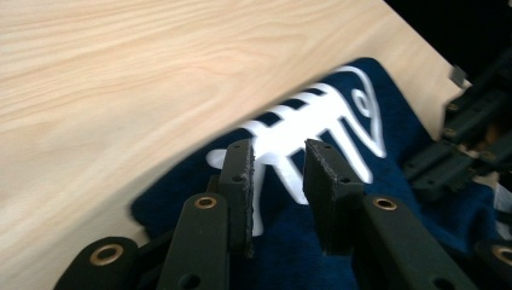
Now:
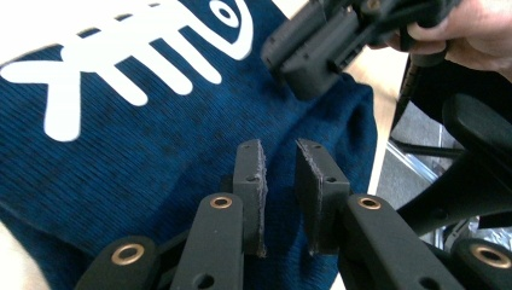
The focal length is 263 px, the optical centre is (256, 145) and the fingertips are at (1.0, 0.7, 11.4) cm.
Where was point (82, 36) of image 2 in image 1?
[268, 124]
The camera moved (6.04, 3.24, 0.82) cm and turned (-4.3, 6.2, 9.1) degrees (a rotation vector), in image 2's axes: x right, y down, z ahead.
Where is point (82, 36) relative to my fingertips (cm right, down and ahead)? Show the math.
Match in image 1: (268, 124)
Lens distortion: small
With the camera's turn undone = (268, 124) rotated by (4.3, -6.2, -9.1) degrees = (235, 105)
Shift in x = 235 − 82 = 153 px
Pixels from centre = 235 − 256 = -21 px
Depth = (focal length × move right − pixels from centre × move ahead) / shift = (263 × 6.04 − (-21) × 0.82) / 153 = (1588.52 − (-17.22)) / 153 = 1605.74 / 153 = 10.5 cm
Right of the camera = (x − centre x) × depth / focal length = (82 − 256) × 10.5 / 263 = -6.9 cm
Down from the camera = (y − centre y) × depth / focal length = (36 − 145) × 10.5 / 263 = -4.4 cm
Offset = (right, down, depth) − fingertips = (-6.9, -4.4, 10.5) − (1.0, 0.7, 11.4) = (-7.9, -5.1, -0.9) cm
Between the fingers? no
